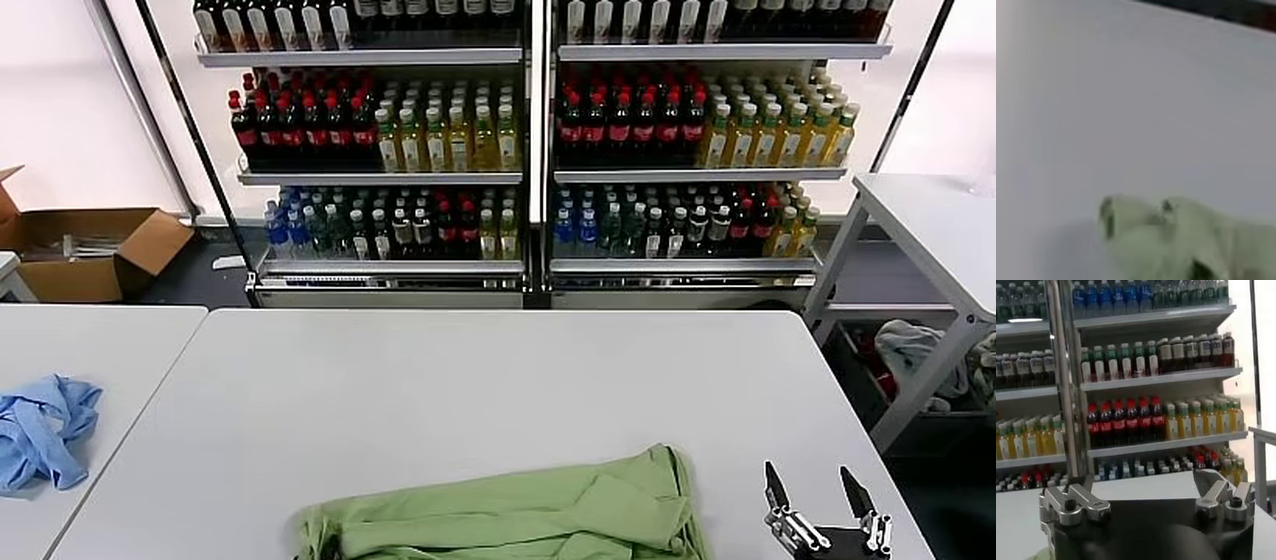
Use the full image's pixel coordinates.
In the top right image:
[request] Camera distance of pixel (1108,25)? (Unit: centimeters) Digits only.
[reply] 56.0
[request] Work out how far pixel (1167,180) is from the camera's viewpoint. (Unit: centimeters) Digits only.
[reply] 33.2
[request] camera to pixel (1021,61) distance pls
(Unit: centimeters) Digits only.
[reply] 44.9
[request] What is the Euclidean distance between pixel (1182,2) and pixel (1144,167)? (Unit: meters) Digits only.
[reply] 1.282
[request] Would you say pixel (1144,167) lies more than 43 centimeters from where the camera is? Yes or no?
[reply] no
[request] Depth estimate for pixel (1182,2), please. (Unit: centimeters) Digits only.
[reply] 156.8
